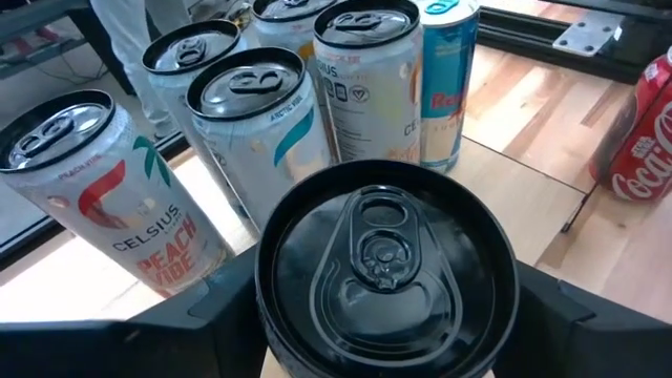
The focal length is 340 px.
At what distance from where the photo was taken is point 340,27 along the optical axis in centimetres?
17.5

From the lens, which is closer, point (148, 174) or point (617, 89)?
point (148, 174)

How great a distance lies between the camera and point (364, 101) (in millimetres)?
177

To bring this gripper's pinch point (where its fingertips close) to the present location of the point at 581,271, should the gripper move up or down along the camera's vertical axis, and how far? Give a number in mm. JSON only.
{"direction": "down", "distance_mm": 45}

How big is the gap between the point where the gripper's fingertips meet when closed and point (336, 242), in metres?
0.032

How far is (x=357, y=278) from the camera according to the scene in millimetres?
75

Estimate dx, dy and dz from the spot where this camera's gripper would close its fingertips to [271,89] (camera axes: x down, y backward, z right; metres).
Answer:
(-0.063, -0.037, -0.039)

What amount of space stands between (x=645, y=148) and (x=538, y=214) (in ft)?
0.322

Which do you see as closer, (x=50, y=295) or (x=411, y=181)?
(x=411, y=181)

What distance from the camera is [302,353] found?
6.7cm

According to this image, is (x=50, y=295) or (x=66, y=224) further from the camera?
(x=50, y=295)

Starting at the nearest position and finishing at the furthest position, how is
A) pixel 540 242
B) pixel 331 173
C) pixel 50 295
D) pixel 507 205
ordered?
pixel 331 173, pixel 540 242, pixel 507 205, pixel 50 295

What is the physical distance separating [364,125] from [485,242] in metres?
0.121

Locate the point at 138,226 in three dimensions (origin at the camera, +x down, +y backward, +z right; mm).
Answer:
(17, -171, -102)

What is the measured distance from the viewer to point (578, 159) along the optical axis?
0.342 metres

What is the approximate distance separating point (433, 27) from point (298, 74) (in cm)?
10.3

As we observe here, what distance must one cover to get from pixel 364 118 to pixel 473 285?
0.126 m

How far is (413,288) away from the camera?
73 mm

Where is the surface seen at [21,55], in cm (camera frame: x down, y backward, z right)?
(-92.5, -228.0, -214.5)

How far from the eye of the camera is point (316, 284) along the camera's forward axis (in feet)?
0.247

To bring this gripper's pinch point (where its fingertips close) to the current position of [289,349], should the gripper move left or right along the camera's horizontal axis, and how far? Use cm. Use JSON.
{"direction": "left", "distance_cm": 2.0}

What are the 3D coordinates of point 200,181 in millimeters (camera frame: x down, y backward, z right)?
(-13, -404, -166)

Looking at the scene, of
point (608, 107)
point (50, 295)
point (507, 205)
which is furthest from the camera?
point (608, 107)

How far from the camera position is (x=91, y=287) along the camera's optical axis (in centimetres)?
33.2

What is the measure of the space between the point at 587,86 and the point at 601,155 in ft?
0.513

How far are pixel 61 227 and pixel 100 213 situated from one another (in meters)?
0.311

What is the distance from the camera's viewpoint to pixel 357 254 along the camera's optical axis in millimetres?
77
